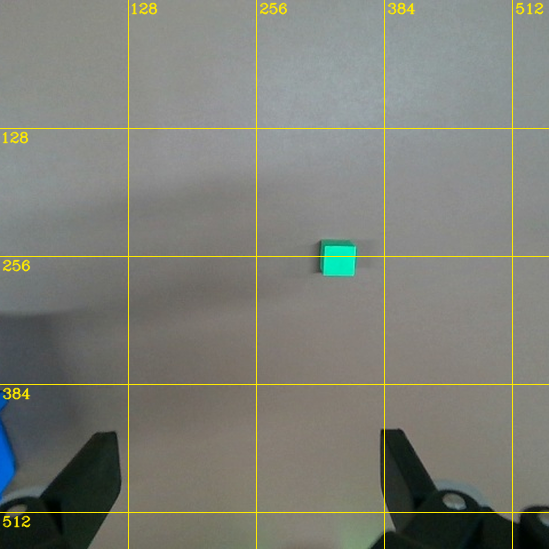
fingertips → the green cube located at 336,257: 14 inches
